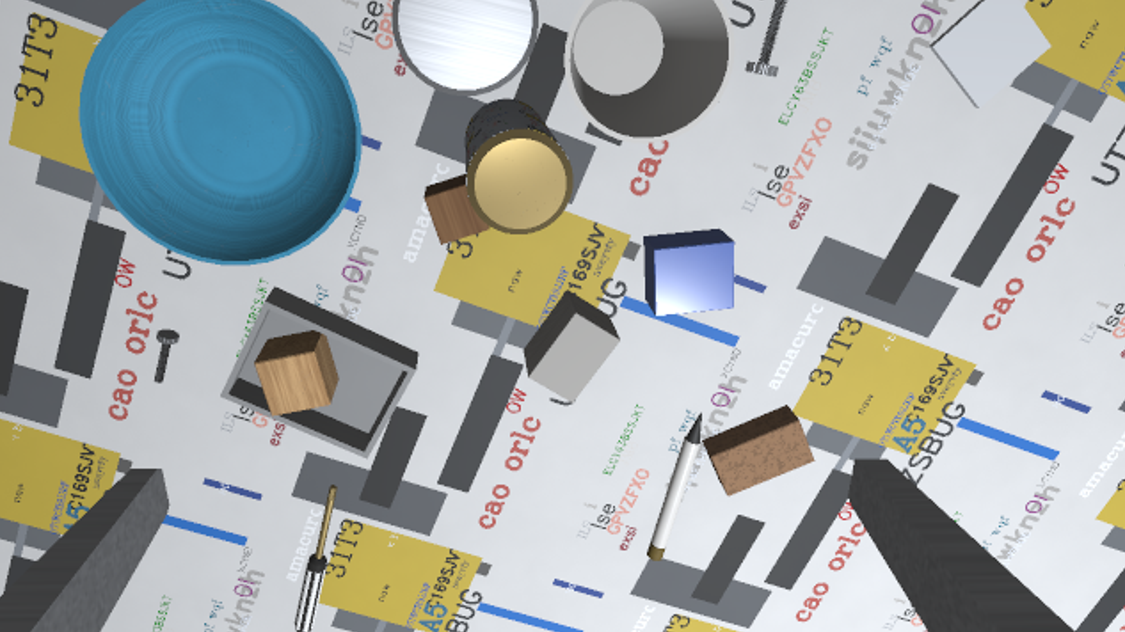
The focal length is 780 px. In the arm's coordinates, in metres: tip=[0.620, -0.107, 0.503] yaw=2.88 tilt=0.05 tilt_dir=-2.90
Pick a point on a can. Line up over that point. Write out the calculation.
Can: at (516, 169)
Where the gripper would land: (471, 103)
Error right in the picture ≈ 0.020 m
Error up in the picture ≈ -0.015 m
Picture right, in the arm's axes = (cos(yaw), sin(yaw)) = (cos(2.88), sin(2.88)) = (-0.966, 0.259)
Picture up, in the arm's axes = (-sin(yaw), cos(yaw)) = (-0.259, -0.966)
Move = error right × picture right + error up × picture up = 0.020 × (-0.966, 0.259) + (-0.015) × (-0.259, -0.966) = (-0.015, 0.020) m
Goal = tip + move = (0.620, -0.107) + (-0.015, 0.020) = (0.605, -0.087) m
Length of the move = √((-0.015)² + 0.020²) = 0.025 m
Lined up before the move (within 0.02 m)? 0.025 ≥ 0.02, so no
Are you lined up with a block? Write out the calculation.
Block: at (569, 347)
Where the gripper would land: (471, 103)
Error right in the picture ≈ 0.060 m
Error up in the picture ≈ -0.152 m
Picture right, in the arm's axes = (cos(yaw), sin(yaw)) = (cos(2.88), sin(2.88)) = (-0.966, 0.259)
Picture up, in the arm's axes = (-sin(yaw), cos(yaw)) = (-0.259, -0.966)
Move = error right × picture right + error up × picture up = 0.060 × (-0.966, 0.259) + (-0.152) × (-0.259, -0.966) = (-0.019, 0.162) m
Goal = tip + move = (0.620, -0.107) + (-0.019, 0.162) = (0.601, 0.055) m
Length of the move = √((-0.019)² + 0.162²) = 0.163 m
Lined up (within 0.02 m)? 0.163 ≥ 0.02, so no
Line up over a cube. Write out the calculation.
Cube: at (452, 210)
Where the gripper would land: (471, 103)
Error right in the picture ≈ -0.014 m
Error up in the picture ≈ -0.062 m
Picture right, in the arm's axes = (cos(yaw), sin(yaw)) = (cos(2.88), sin(2.88)) = (-0.966, 0.259)
Picture up, in the arm's axes = (-sin(yaw), cos(yaw)) = (-0.259, -0.966)
Move = error right × picture right + error up × picture up = -0.014 × (-0.966, 0.259) + (-0.062) × (-0.259, -0.966) = (0.030, 0.056) m
Goal = tip + move = (0.620, -0.107) + (0.030, 0.056) = (0.650, -0.051) m
Length of the move = √(0.030² + 0.056²) = 0.064 m
Lined up before the move (within 0.02 m)? 0.064 ≥ 0.02, so no
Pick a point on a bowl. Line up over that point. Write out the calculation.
Bowl: at (221, 126)
Where the gripper would land: (471, 103)
Error right in the picture ≈ -0.157 m
Error up in the picture ≈ -0.011 m
Picture right, in the arm's axes = (cos(yaw), sin(yaw)) = (cos(2.88), sin(2.88)) = (-0.966, 0.259)
Picture up, in the arm's axes = (-sin(yaw), cos(yaw)) = (-0.259, -0.966)
Move = error right × picture right + error up × picture up = -0.157 × (-0.966, 0.259) + (-0.011) × (-0.259, -0.966) = (0.155, -0.030) m
Goal = tip + move = (0.620, -0.107) + (0.155, -0.030) = (0.775, -0.137) m
Length of the move = √(0.155² + (-0.030)²) = 0.158 m
Lined up before the move (within 0.02 m)? 0.158 ≥ 0.02, so no
